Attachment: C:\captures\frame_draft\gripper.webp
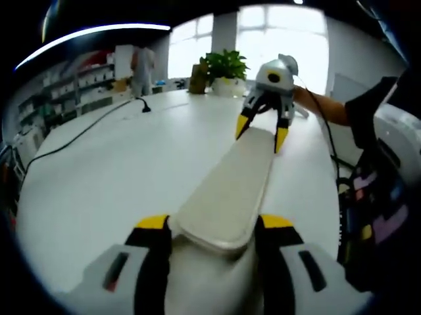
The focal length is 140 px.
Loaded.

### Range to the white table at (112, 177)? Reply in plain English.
Around 156 mm.

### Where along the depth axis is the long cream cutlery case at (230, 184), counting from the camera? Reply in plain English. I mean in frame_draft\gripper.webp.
That's 130 mm.

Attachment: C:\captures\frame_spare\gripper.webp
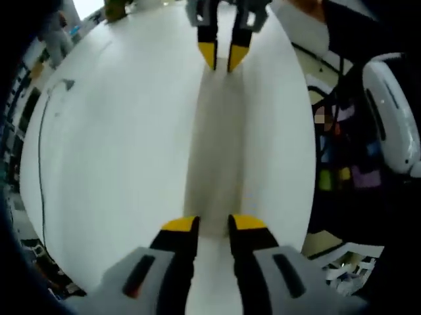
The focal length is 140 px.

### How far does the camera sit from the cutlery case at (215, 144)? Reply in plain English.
144 mm or so.

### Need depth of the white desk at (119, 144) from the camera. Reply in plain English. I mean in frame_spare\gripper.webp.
Somewhere near 158 mm.

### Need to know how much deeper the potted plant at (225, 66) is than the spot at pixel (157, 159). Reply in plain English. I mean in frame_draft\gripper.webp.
by 625 mm

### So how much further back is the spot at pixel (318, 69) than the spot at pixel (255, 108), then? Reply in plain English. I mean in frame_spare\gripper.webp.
Just about 1157 mm.

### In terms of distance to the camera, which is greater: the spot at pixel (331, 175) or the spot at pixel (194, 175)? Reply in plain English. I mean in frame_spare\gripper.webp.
I'd go with the spot at pixel (331, 175).

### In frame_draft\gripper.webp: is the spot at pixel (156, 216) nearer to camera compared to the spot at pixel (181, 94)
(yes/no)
Yes.

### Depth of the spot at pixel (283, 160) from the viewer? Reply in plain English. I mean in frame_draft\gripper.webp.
The depth is 223 mm.

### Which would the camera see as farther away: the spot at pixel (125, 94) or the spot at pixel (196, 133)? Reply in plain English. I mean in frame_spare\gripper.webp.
The spot at pixel (125, 94) sits farther back.

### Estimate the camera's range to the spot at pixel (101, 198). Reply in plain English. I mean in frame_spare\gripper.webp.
Estimated at 139 mm.

